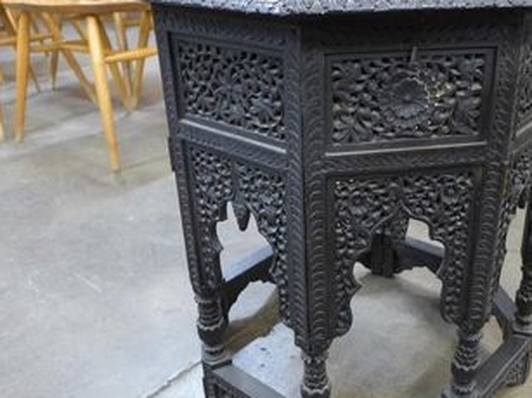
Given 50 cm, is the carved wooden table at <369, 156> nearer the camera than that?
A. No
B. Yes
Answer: A
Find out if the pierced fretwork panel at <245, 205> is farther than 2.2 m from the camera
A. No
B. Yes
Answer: A
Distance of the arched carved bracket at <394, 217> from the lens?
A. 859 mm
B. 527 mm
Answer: A
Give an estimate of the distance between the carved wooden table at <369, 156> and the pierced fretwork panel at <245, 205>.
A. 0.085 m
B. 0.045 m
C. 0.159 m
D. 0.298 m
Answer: C
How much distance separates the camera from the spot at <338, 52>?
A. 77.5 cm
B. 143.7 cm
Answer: A
